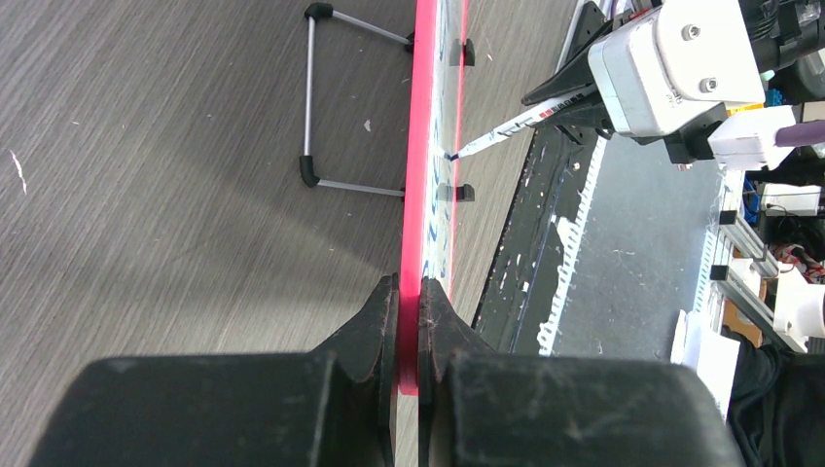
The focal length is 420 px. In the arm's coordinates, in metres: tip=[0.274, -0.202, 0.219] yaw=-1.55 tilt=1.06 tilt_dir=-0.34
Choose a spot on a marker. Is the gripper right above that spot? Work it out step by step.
Marker: at (559, 102)
Going straight down, the gripper lands at: (264, 278)
Gap right in the picture ≈ 0.147 m
Gap up in the picture ≈ 0.116 m
Picture right, in the arm's axes = (cos(yaw), sin(yaw)) = (cos(-1.55), sin(-1.55)) = (0.021, -1.000)
Picture up, in the arm's axes = (-sin(yaw), cos(yaw)) = (1.000, 0.021)
Move = gap right × picture right + gap up × picture up = 0.147 × (0.021, -1.000) + 0.116 × (1.000, 0.021) = (0.119, -0.145) m
Target = tip + move = (0.274, -0.202) + (0.119, -0.145) = (0.393, -0.347) m
Distance to move = √(0.119² + (-0.145)²) = 0.188 m
Lined up (within 0.02 m)? 0.188 ≥ 0.02, so no
